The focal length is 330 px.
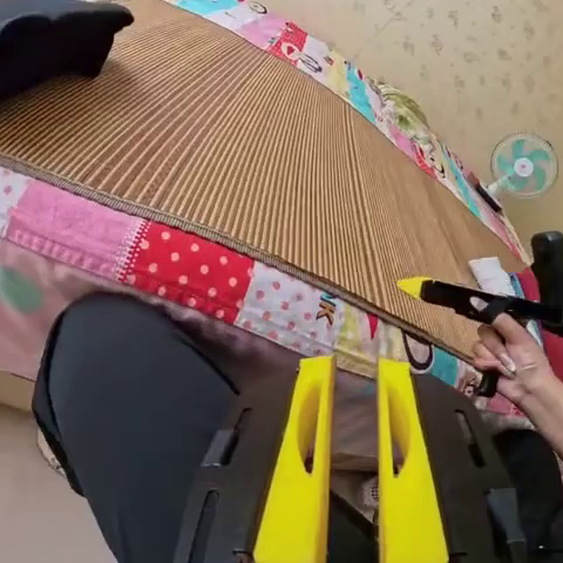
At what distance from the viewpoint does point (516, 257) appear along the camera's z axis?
1.350 meters

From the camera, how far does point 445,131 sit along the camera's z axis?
1759 millimetres

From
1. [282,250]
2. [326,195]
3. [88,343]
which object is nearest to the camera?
[88,343]

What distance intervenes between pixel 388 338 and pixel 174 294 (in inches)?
11.22

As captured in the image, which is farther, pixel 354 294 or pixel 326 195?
pixel 326 195

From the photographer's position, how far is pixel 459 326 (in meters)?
0.562

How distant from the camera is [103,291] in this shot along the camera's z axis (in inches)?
12.93

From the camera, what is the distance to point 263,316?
14.70 inches

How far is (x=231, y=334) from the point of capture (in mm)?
376

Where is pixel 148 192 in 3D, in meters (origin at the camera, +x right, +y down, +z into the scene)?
(-0.153, -0.104, 0.371)

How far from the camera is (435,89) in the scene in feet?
5.245

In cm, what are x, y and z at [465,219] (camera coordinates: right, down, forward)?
(66.5, -26.1, 111.6)

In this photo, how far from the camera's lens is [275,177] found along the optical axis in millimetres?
518

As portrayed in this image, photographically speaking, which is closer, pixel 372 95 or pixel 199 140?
pixel 199 140

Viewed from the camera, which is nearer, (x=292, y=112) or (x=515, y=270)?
(x=292, y=112)

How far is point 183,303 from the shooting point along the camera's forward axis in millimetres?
349

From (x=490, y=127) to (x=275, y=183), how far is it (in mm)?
1856

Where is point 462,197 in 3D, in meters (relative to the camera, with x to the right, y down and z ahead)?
(0.770, -0.409, 1.318)

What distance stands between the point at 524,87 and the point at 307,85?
1.430 meters

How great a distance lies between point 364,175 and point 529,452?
0.755 m

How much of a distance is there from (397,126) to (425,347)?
4.260ft

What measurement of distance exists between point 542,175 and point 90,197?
80.40 inches

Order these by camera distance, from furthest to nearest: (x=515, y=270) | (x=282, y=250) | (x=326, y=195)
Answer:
(x=515, y=270) → (x=326, y=195) → (x=282, y=250)
